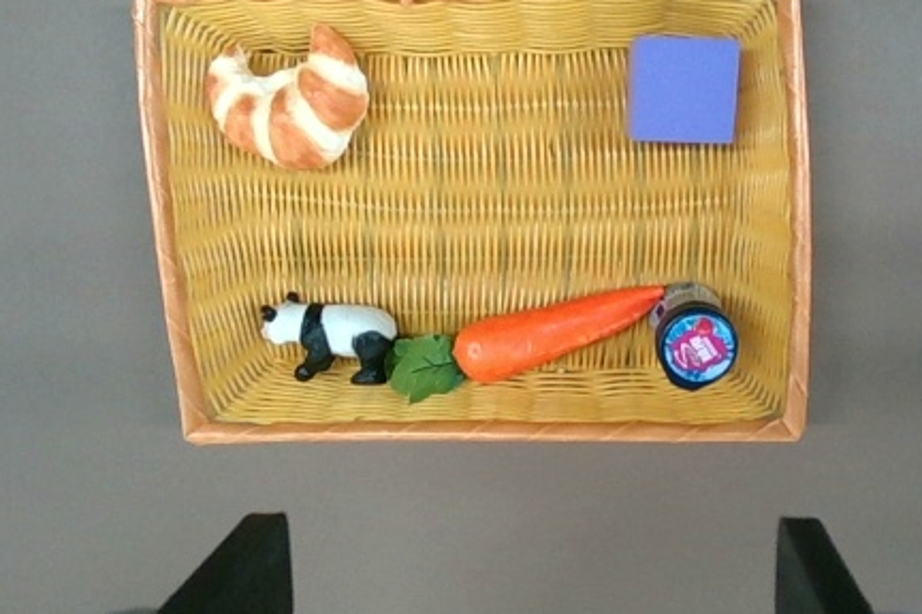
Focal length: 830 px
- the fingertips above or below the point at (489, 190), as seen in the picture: below
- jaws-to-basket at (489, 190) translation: 0.05 metres left, then 0.07 metres up, then 0.40 metres forward
